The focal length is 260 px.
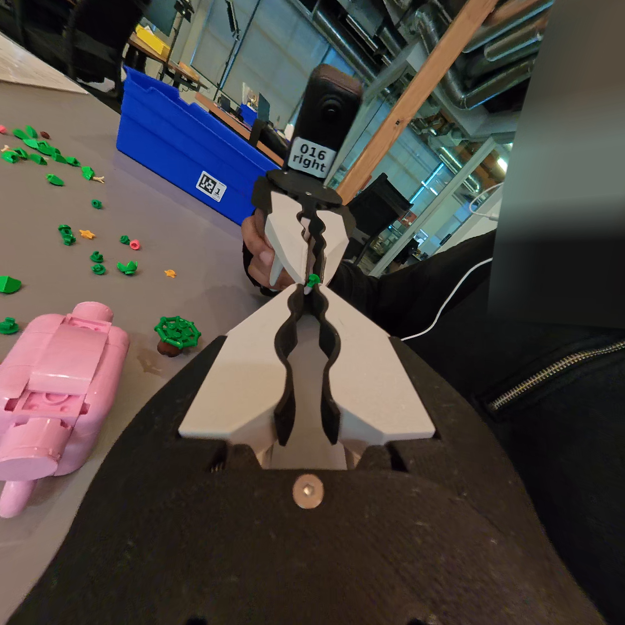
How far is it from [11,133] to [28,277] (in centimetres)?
22.0

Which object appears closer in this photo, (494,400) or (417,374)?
(417,374)

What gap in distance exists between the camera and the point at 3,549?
90 millimetres

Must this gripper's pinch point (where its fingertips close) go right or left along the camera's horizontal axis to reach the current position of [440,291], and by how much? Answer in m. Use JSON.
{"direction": "right", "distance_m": 0.159}

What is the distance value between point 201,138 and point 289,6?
7231mm

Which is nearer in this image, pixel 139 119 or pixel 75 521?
pixel 75 521

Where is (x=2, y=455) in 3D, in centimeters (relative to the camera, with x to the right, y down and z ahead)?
(-9.0, 4.2, 7.6)

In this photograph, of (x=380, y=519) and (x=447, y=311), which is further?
(x=447, y=311)

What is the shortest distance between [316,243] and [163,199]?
290 millimetres

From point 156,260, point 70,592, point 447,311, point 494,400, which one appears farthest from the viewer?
point 447,311

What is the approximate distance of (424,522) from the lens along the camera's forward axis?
0.152ft

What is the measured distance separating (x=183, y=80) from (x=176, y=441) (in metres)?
4.885

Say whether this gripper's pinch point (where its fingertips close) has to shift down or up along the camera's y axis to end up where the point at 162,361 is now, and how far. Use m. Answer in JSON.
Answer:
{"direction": "down", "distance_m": 0.048}

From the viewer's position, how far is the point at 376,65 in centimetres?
476.5

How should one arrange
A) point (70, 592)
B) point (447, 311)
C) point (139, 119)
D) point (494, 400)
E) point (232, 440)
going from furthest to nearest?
point (139, 119)
point (447, 311)
point (494, 400)
point (232, 440)
point (70, 592)

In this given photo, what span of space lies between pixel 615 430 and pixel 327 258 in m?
0.207

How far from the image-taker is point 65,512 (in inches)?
4.10

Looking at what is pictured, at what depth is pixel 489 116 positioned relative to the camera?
3349 millimetres

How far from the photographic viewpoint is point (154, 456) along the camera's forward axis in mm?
59

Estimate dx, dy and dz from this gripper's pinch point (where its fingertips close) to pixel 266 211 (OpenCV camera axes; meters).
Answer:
(-0.033, -0.058, 0.034)

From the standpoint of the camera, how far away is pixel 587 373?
0.603ft

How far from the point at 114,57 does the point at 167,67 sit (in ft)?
5.505

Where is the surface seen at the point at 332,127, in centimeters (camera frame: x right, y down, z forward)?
(1.7, -15.6, 22.2)

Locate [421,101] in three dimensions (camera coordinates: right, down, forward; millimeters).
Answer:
(967, -1868, 2321)

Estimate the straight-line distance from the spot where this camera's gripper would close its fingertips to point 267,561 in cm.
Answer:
12.4

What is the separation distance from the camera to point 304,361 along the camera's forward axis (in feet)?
0.929

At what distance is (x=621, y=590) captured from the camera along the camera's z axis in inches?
5.18
